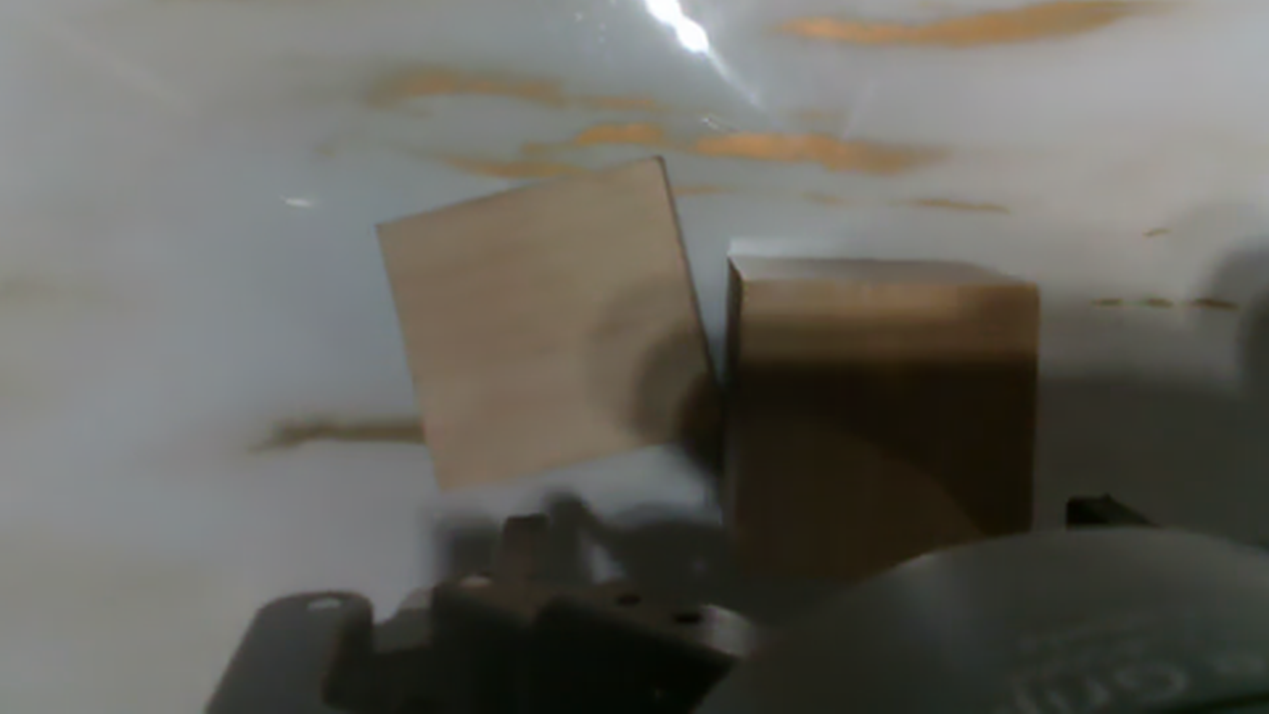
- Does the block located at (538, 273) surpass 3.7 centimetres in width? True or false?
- True.
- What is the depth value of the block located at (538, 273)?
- I'd say 201 millimetres.
